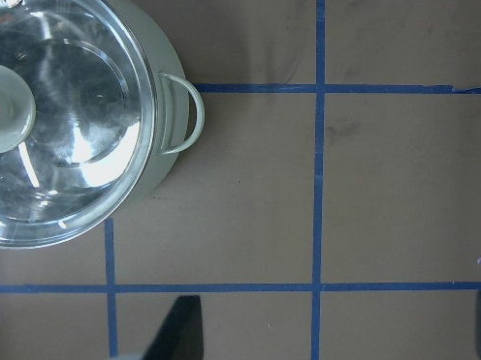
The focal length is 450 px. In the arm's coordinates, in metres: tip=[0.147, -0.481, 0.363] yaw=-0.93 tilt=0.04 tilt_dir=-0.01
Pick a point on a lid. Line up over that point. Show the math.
Lid: at (67, 116)
Where the gripper would land: (305, 168)
Error right in the image ≈ -0.212 m
Error up in the image ≈ 0.066 m
Image right, in the arm's axes = (cos(yaw), sin(yaw)) = (cos(-0.93), sin(-0.93)) = (0.598, -0.802)
Image up, in the arm's axes = (-sin(yaw), cos(yaw)) = (0.802, 0.598)
Move = error right × image right + error up × image up = -0.212 × (0.598, -0.802) + 0.066 × (0.802, 0.598) = (-0.074, 0.209) m
Target = tip + move = (0.147, -0.481) + (-0.074, 0.209) = (0.073, -0.272) m
Length of the move = √((-0.074)² + 0.209²) = 0.222 m
Lined up before moving (within 0.02 m)? 0.222 ≥ 0.02, so no
